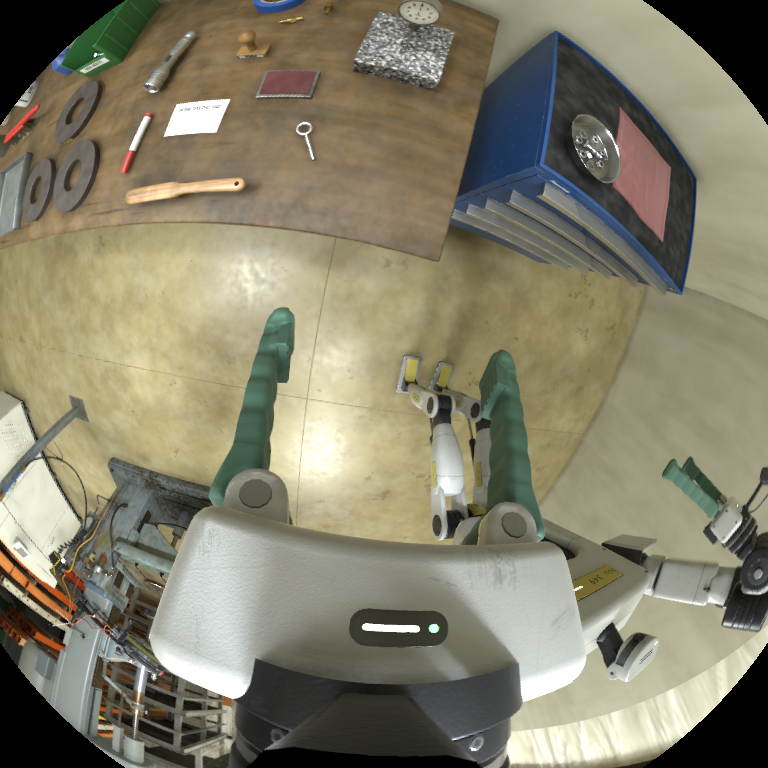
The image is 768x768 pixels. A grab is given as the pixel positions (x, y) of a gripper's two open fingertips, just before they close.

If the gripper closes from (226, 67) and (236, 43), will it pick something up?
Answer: No

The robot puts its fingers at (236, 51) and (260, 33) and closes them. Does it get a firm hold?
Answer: Yes

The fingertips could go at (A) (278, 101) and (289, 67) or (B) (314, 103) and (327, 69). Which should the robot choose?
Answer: A

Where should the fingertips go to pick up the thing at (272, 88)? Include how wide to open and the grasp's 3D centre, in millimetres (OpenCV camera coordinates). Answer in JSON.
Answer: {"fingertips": [[279, 101], [291, 67]], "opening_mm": 89, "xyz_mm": [-174, -529, 261]}

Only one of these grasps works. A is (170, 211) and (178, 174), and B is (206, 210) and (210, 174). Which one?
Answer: A

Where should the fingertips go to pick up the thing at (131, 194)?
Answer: [[183, 203], [187, 178]]

